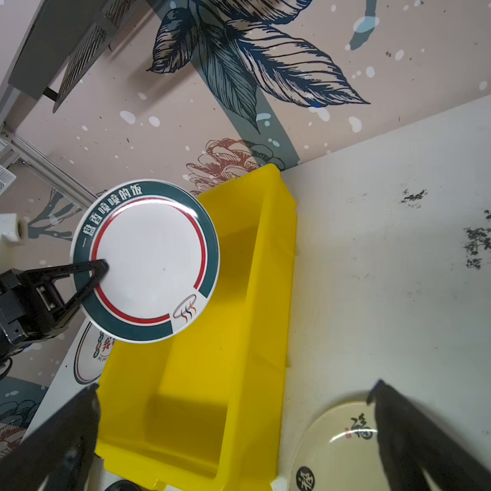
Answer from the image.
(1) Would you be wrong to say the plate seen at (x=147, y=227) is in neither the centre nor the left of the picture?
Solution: yes
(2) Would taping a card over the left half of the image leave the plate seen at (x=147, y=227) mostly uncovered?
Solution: no
